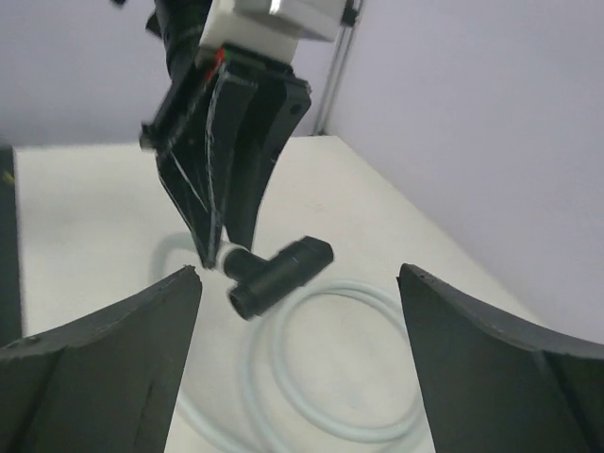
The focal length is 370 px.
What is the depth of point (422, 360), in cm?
12.2
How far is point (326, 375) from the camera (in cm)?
44.2
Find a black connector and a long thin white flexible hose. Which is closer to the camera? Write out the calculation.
Black connector: at (265, 282), depth ≈ 19.6 cm
Long thin white flexible hose: at (408, 431), depth ≈ 41.0 cm
Comparison: 19.6 < 41.0
Closer to the camera: black connector
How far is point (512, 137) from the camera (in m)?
0.608
